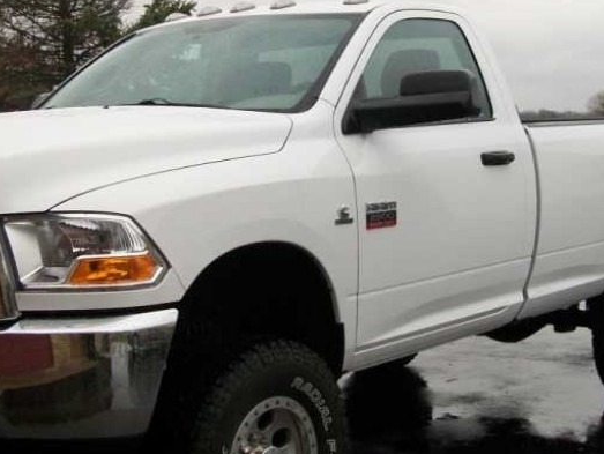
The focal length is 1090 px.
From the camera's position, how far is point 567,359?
782cm

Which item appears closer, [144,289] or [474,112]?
[144,289]

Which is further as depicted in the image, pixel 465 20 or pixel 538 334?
pixel 538 334

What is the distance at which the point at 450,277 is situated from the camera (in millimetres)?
4749

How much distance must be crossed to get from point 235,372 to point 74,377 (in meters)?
0.62

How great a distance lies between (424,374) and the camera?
733 cm

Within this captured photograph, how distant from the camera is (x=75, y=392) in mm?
3238

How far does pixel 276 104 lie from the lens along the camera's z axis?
4367mm

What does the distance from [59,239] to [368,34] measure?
1935 millimetres

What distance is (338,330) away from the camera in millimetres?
4195

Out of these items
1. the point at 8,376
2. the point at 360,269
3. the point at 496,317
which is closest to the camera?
the point at 8,376

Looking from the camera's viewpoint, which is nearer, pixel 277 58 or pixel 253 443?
pixel 253 443

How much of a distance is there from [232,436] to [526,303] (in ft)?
7.30

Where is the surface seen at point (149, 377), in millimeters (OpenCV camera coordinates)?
(-462, 455, 3315)

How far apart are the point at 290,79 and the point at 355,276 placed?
0.91m

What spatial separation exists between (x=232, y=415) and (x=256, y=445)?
0.25 metres

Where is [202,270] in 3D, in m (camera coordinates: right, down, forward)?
(-0.32, 0.14, 3.53)

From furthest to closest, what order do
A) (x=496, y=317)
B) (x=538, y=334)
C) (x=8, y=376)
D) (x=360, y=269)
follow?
1. (x=538, y=334)
2. (x=496, y=317)
3. (x=360, y=269)
4. (x=8, y=376)

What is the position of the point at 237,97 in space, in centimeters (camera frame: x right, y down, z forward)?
(-27, -54, 454)

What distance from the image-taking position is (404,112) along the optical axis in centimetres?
422

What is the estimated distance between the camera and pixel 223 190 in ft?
11.9

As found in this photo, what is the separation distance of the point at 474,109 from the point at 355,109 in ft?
2.03

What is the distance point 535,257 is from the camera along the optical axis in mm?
5366
